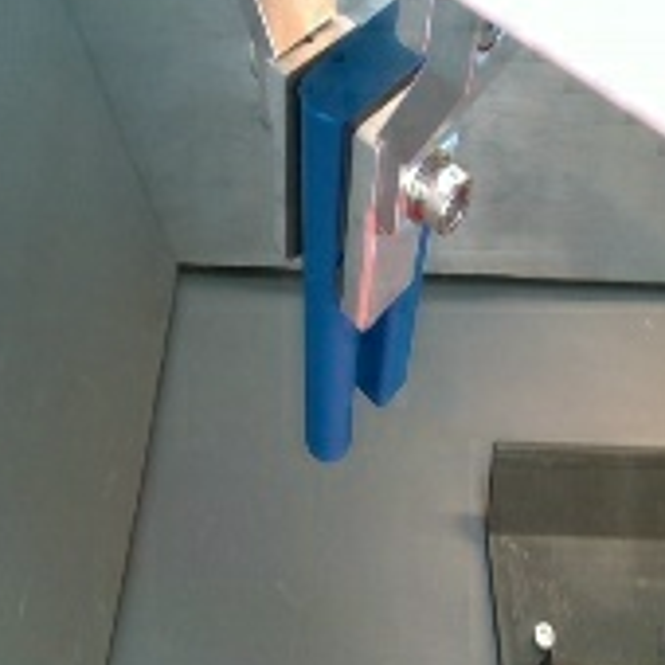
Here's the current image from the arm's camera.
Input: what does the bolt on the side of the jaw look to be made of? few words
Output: Shiny metal, probably steel
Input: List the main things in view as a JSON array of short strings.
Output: ["gripper jaws", "blue two-pronged piece", "shiny bolt on gripper", "grey surfaces", "dark raised piece at lower right", "small light-coloured peg or screw", "white panel at top right"]
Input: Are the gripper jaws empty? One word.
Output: No
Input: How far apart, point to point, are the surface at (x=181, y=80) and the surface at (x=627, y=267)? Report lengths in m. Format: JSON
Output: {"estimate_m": 0.328}
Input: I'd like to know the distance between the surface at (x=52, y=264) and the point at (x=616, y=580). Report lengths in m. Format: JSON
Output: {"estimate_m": 0.347}
